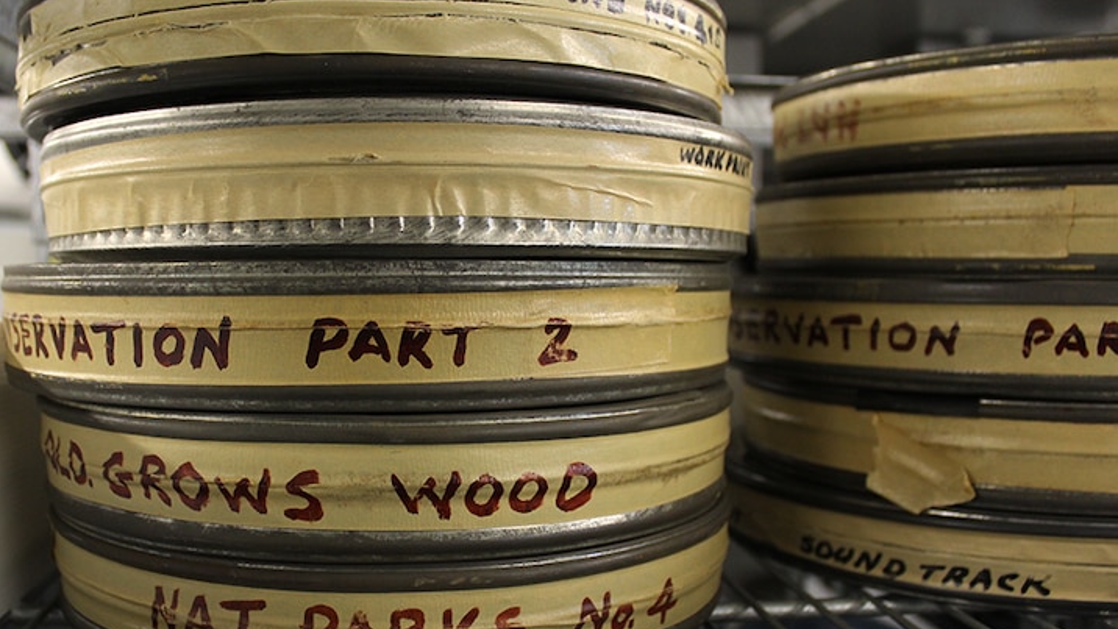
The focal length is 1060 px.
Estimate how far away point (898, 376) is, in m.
0.43
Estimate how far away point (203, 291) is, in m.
0.33
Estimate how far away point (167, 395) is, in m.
0.34
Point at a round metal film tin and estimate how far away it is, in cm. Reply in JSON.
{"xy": [366, 334], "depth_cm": 32.7}
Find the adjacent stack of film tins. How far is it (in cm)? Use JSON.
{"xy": [378, 303], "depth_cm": 32.6}
